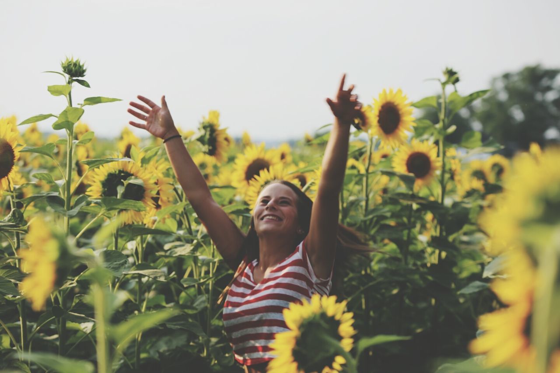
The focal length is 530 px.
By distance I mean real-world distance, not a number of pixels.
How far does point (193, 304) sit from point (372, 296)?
1.02 metres

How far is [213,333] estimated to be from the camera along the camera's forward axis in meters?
2.72

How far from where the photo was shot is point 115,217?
190 cm

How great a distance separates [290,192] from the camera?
2393 mm

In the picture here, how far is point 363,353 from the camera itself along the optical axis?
8.91 feet

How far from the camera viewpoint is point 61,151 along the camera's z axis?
4090 millimetres

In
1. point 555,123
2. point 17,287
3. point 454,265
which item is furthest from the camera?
point 555,123

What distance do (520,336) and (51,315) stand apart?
163 cm

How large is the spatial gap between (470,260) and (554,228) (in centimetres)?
296

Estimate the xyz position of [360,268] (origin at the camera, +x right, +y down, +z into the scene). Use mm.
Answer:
(436, 444, 2875)

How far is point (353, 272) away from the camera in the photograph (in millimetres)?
2775

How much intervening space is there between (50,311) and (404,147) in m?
2.10

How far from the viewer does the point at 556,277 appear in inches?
19.8

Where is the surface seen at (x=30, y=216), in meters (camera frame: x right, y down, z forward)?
(-1.34, 0.16, 2.85)

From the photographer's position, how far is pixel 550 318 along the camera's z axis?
493 millimetres

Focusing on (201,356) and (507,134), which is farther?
(507,134)

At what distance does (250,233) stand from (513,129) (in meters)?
50.3

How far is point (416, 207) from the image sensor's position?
3104 millimetres

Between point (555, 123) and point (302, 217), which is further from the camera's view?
point (555, 123)

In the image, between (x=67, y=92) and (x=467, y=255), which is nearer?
(x=67, y=92)

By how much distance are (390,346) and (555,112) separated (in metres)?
53.4

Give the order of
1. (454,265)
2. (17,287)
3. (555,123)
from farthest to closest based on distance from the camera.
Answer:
(555,123) → (454,265) → (17,287)

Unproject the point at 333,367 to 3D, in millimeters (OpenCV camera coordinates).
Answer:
(101, 343, 1008)
